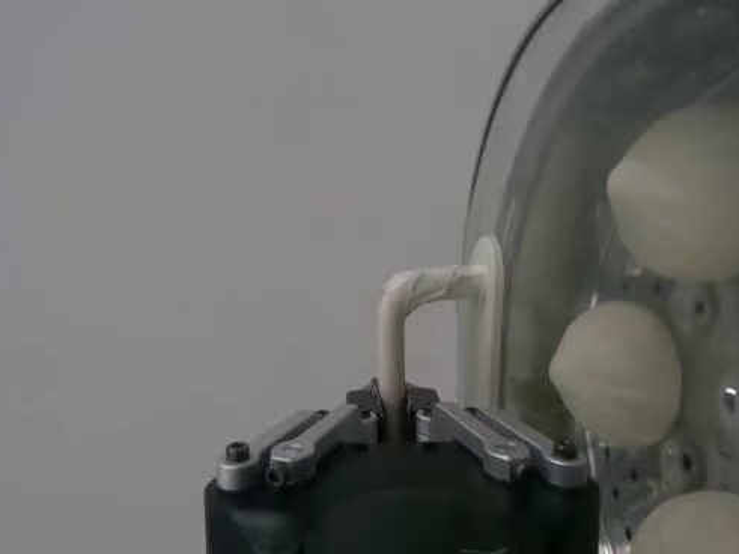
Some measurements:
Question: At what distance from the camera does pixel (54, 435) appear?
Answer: Roughly 490 mm.

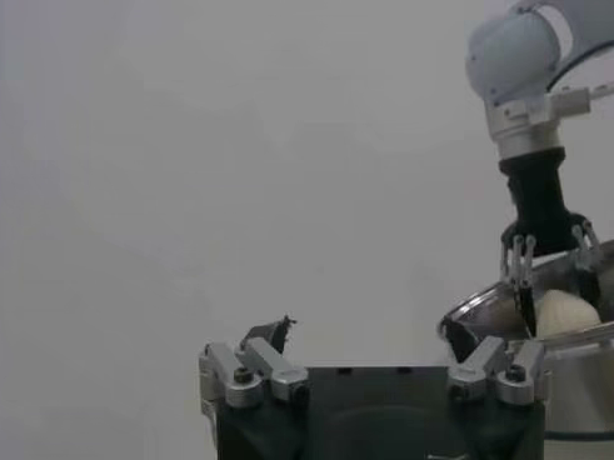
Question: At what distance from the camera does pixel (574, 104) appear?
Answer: Roughly 351 mm.

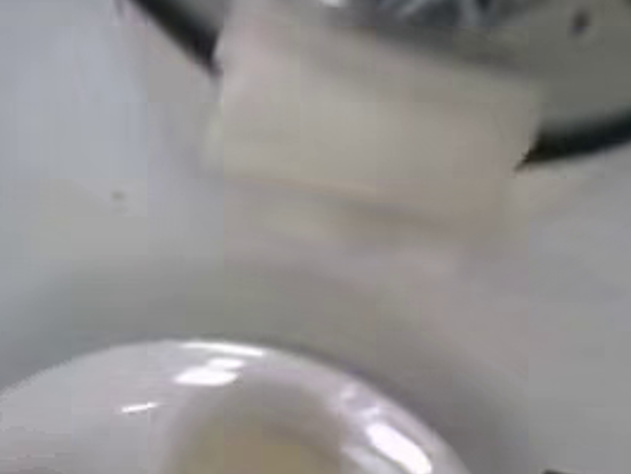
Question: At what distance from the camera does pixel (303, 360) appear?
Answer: Roughly 355 mm.

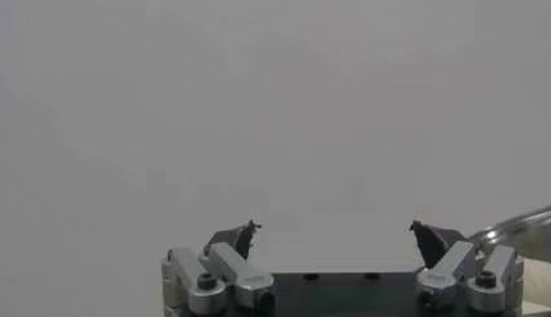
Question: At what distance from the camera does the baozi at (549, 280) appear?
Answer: Roughly 386 mm.

